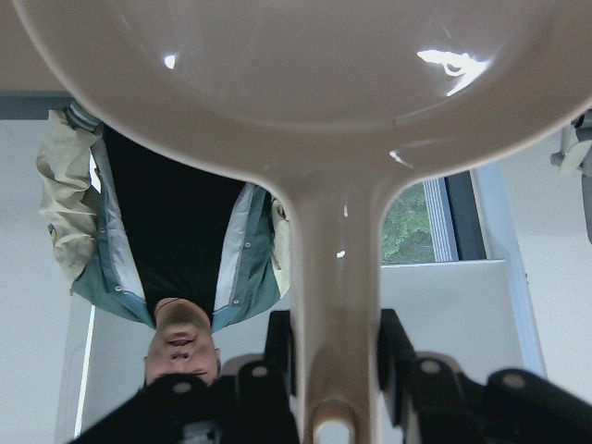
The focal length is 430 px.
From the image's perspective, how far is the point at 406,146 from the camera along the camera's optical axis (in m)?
0.16

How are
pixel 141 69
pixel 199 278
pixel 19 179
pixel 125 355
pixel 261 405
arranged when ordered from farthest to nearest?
pixel 19 179
pixel 125 355
pixel 199 278
pixel 141 69
pixel 261 405

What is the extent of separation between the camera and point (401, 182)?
5.62 inches

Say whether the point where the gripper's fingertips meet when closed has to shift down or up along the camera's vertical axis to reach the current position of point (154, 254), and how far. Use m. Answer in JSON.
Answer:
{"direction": "down", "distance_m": 0.035}

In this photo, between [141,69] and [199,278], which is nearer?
[141,69]

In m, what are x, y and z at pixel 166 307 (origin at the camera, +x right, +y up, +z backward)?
(-0.296, -0.188, -0.939)

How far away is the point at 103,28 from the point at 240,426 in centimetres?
15.5

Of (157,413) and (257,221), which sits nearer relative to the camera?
(157,413)

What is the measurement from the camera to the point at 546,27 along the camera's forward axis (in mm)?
169

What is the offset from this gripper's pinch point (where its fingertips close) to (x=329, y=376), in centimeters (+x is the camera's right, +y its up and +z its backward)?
(-0.3, -0.9, 2.5)

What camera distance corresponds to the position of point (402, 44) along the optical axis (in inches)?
7.23

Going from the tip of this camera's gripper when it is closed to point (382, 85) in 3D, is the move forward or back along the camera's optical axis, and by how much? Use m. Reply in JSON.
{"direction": "forward", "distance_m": 0.026}

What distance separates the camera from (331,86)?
18.5 cm

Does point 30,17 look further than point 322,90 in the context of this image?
No

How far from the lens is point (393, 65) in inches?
7.26

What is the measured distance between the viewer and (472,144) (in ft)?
0.50

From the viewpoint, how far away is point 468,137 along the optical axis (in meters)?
0.16

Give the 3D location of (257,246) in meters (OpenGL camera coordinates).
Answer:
(-0.104, -0.058, -0.976)

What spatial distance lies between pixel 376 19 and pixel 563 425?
0.16 meters

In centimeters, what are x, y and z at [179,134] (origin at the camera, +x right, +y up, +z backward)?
(-4.4, 3.1, -15.5)

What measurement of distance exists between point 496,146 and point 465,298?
60.31 inches

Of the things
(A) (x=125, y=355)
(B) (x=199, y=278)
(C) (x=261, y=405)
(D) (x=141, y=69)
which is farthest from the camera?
(A) (x=125, y=355)

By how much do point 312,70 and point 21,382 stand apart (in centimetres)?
150.5

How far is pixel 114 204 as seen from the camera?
936mm

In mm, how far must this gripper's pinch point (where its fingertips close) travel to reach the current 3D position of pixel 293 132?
80

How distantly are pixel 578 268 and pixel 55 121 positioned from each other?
186.2 centimetres
